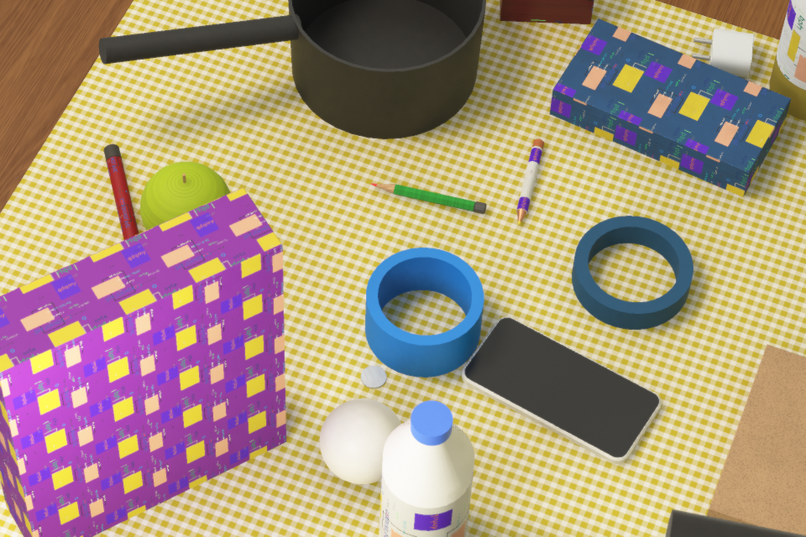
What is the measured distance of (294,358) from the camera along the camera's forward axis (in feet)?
6.243

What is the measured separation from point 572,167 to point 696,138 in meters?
0.110

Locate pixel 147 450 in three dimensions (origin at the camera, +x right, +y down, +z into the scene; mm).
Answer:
(-191, 136, 1750)

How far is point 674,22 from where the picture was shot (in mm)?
2120

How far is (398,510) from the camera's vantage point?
1727 millimetres

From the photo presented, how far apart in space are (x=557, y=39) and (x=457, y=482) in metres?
0.552

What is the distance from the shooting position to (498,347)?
190.5 centimetres

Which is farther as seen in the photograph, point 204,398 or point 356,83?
point 356,83

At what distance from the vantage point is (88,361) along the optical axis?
161.3 centimetres

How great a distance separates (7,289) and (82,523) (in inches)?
9.75

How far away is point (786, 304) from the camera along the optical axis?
1948mm

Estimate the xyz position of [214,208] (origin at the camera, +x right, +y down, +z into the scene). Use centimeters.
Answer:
(-13.3, -4.2, 164.9)

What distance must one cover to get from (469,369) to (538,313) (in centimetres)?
8.5

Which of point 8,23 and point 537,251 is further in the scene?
point 8,23

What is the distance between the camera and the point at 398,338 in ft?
6.102

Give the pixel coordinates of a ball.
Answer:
(357, 440)

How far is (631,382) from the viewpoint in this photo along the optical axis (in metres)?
1.890

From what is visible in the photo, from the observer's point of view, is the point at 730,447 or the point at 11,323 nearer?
the point at 11,323
